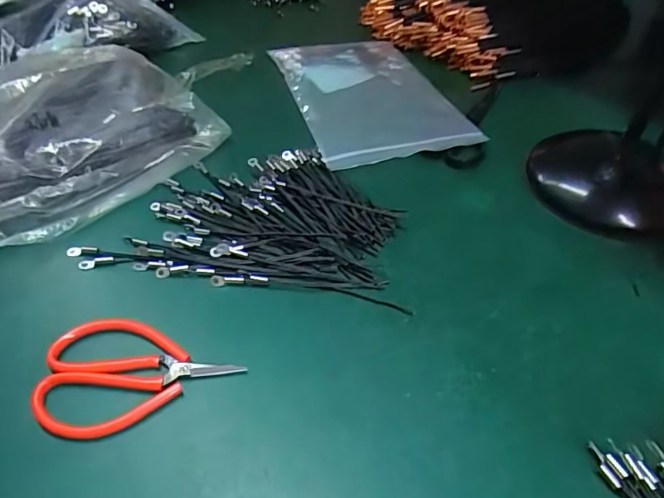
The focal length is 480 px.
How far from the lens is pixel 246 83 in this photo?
1.652 feet

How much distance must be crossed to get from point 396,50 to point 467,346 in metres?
0.42

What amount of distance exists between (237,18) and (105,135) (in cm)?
38.8

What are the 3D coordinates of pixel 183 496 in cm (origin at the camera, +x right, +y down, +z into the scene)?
(-7.8, 13.0, 25.3)

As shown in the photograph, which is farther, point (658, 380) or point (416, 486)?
point (658, 380)

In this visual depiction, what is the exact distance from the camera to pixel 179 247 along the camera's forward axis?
1.171ft

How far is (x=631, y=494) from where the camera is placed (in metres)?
0.25

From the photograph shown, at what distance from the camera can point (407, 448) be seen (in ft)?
0.89

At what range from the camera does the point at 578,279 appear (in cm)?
36.0

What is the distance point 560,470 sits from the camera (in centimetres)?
26.4

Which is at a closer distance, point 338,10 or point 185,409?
point 185,409

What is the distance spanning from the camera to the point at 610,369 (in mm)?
304

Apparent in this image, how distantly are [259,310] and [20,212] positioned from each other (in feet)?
0.65

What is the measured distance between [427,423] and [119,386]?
18.1 cm

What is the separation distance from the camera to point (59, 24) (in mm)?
493

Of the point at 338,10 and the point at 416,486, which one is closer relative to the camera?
the point at 416,486

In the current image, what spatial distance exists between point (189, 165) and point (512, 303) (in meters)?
0.29

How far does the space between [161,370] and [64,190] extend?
17.8 centimetres

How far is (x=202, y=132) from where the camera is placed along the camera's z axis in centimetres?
43.4

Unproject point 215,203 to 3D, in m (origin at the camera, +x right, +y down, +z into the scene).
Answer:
(-0.095, -0.037, 0.394)

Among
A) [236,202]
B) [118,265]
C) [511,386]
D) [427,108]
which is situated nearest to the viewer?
[511,386]

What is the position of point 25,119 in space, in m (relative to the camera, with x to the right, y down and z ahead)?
(-0.237, -0.099, 0.372)

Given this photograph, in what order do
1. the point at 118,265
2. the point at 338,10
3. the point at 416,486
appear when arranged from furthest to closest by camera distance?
the point at 338,10, the point at 118,265, the point at 416,486
